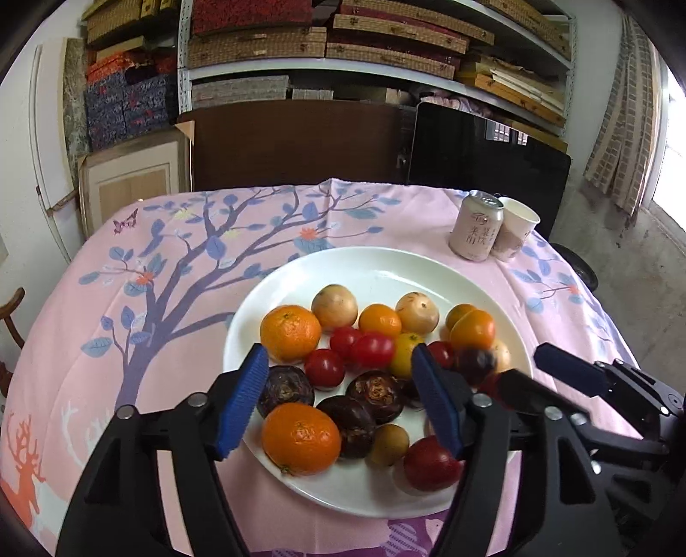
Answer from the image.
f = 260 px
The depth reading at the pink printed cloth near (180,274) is 10.7 in.
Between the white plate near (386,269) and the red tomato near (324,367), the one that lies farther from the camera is the white plate.
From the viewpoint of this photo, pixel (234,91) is 30.3 in away.
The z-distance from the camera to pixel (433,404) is 3.2 in.
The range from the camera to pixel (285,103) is 31.6 in.
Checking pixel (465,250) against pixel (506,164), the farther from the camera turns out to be pixel (506,164).
